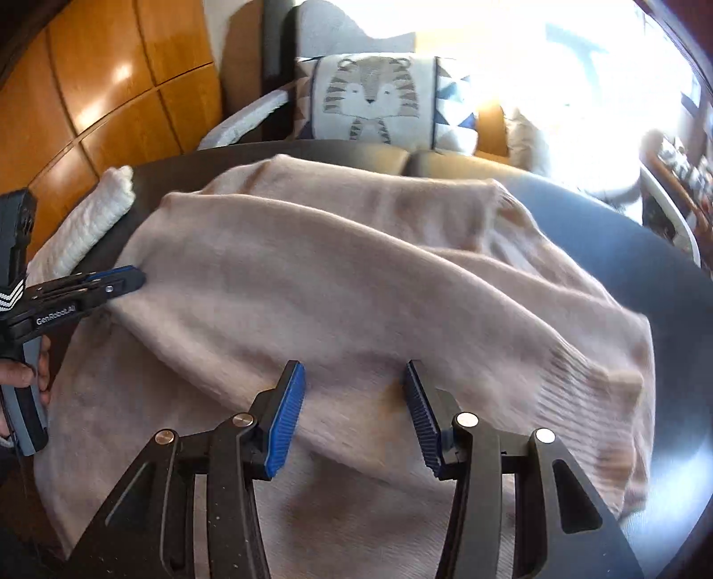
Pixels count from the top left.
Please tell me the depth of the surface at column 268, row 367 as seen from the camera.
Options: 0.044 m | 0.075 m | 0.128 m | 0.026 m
0.128 m
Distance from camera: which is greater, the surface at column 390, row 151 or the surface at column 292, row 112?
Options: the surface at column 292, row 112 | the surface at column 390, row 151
the surface at column 292, row 112
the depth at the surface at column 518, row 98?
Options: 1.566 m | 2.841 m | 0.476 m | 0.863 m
0.476 m
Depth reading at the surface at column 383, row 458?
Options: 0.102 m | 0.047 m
0.102 m
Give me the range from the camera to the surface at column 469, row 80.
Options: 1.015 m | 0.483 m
0.483 m
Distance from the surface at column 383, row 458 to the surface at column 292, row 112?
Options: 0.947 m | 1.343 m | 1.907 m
0.947 m
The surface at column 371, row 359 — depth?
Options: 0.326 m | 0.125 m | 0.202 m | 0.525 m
0.125 m
